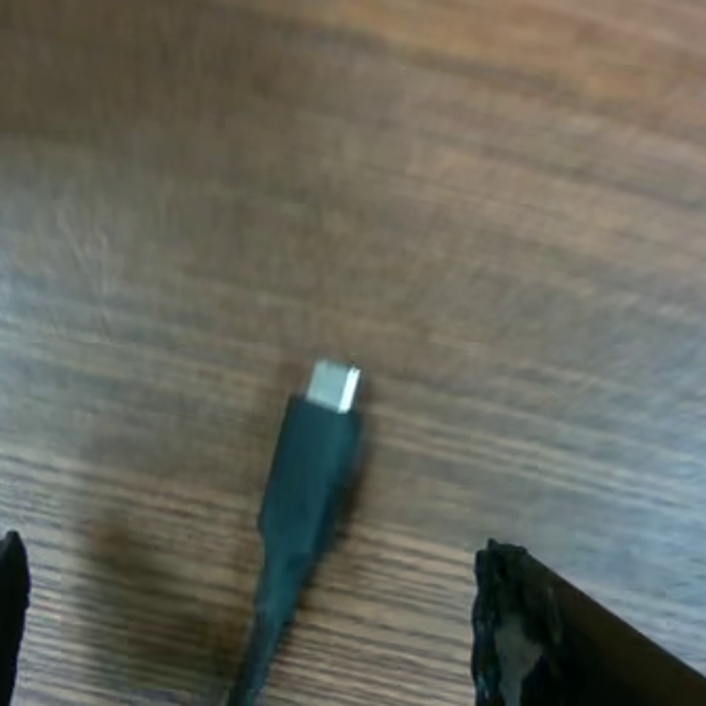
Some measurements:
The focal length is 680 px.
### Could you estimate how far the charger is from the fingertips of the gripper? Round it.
0.02 metres

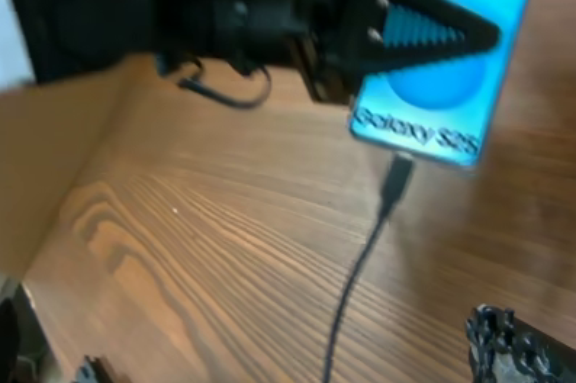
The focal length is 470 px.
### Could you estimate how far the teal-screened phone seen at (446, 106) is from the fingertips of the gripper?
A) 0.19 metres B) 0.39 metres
A) 0.19 metres

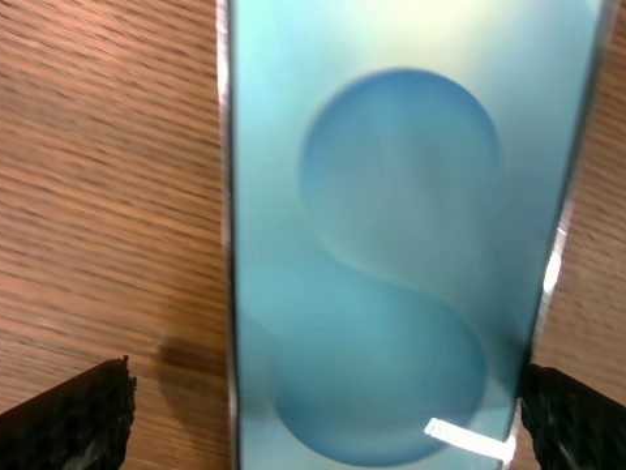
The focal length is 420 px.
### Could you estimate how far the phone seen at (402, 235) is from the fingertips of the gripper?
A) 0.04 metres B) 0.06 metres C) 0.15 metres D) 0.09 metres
A) 0.04 metres

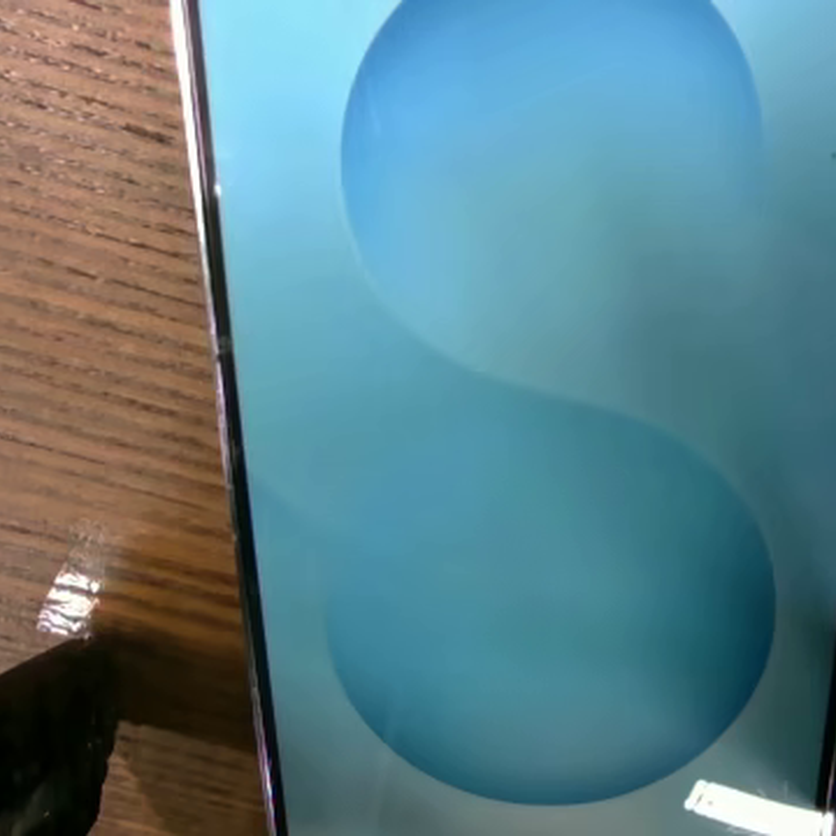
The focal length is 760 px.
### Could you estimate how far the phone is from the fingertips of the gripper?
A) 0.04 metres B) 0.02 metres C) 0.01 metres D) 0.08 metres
A) 0.04 metres

